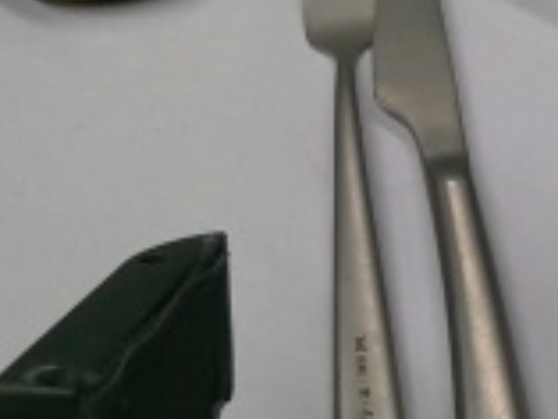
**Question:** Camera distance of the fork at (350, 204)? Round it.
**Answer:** 18 cm

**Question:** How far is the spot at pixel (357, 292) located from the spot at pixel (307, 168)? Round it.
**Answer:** 4 cm

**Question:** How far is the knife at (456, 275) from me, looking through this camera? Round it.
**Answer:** 15 cm

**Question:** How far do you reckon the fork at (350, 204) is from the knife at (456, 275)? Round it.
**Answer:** 3 cm

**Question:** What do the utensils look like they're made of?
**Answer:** They look like they are made of brushed metal, probably stainless steel.

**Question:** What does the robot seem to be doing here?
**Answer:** It seems to be handling or arranging cutlery on a white surface.

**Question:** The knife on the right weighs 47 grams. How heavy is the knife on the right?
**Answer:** 47 grams

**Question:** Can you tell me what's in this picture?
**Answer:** Two pieces of silvery cutlery lie side by side on a pale surface, with a dark gripper finger at the lower left and part of a dark object at the top edge.

